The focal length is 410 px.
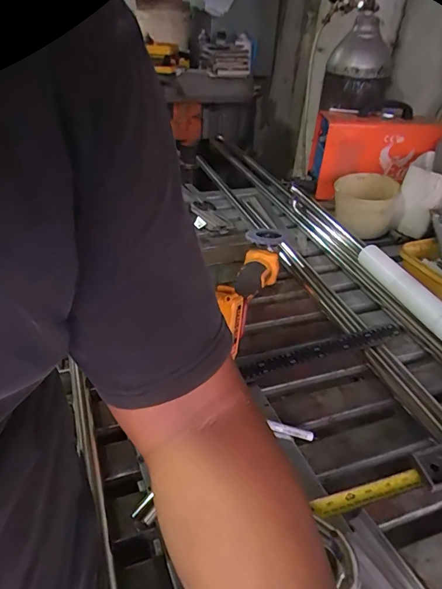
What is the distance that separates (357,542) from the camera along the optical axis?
0.443 meters

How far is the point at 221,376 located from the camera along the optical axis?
296 mm

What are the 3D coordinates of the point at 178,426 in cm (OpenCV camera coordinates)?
(-2.9, 9.1, 28.5)

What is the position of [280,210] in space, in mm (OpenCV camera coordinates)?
(176, -248, 1206)

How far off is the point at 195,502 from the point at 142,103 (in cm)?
24.1

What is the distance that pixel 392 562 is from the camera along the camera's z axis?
0.434 m

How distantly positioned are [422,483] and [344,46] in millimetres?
1288

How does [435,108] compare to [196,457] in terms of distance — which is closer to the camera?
[196,457]

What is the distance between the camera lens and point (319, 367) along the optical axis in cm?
64.9

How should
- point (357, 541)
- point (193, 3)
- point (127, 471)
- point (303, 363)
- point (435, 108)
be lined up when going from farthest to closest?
point (193, 3), point (435, 108), point (303, 363), point (127, 471), point (357, 541)

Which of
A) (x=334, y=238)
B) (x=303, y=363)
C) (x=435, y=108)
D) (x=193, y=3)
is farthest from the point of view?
(x=193, y=3)

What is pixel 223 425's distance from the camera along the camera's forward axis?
28.2 centimetres

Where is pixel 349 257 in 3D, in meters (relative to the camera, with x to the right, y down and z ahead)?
(0.292, -0.085, 0.934)

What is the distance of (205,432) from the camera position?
0.920 ft

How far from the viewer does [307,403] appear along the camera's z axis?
0.627 meters

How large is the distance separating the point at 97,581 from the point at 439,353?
1.956 feet

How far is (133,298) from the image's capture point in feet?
0.864

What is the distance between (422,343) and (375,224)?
463mm

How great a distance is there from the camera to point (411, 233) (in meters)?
1.109

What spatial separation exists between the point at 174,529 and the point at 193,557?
0.023 metres

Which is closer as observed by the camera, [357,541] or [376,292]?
[357,541]

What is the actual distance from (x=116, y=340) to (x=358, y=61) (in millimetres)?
1310

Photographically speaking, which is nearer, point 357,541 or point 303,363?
point 357,541
